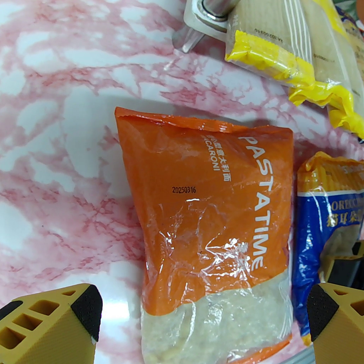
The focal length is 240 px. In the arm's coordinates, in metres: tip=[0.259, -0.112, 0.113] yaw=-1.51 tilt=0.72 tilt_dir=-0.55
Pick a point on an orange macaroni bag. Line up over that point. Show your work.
Orange macaroni bag: pixel (202, 198)
Spot straight below the gripper: (145, 262)
Offset right in the picture ~ 0.038 m
Offset up in the picture ~ 0.043 m
Picture right, in the arm's axes = (cos(yaw), sin(yaw)) = (cos(-1.51), sin(-1.51)) = (0.061, -0.998)
Picture up, in the arm's axes = (-sin(yaw), cos(yaw)) = (0.998, 0.061)
Move = offset right * picture right + offset up * picture up = 0.038 * (0.061, -0.998) + 0.043 * (0.998, 0.061) = (0.045, -0.035) m
Goal = tip + move = (0.259, -0.112) + (0.045, -0.035) = (0.304, -0.147) m
Distance to move = sqrt(0.045**2 + (-0.035)**2) = 0.057 m
Lined up before the move (within 0.02 m)? 0.057 >= 0.02, so no
